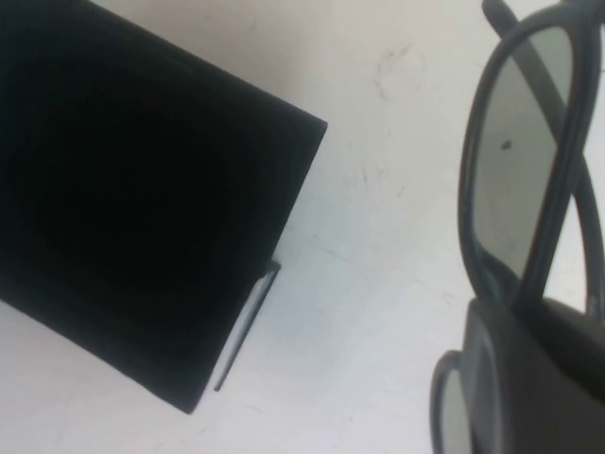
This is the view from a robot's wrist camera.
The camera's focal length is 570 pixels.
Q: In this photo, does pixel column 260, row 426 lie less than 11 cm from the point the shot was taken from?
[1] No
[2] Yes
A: 1
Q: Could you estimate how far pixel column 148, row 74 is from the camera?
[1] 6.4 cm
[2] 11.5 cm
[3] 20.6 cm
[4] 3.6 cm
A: 3
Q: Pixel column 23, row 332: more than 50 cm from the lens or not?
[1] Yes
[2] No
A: 2
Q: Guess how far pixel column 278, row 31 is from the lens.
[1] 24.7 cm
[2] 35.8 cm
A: 1
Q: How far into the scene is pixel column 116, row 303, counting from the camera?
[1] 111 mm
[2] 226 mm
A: 2
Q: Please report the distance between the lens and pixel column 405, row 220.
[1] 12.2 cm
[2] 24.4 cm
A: 2
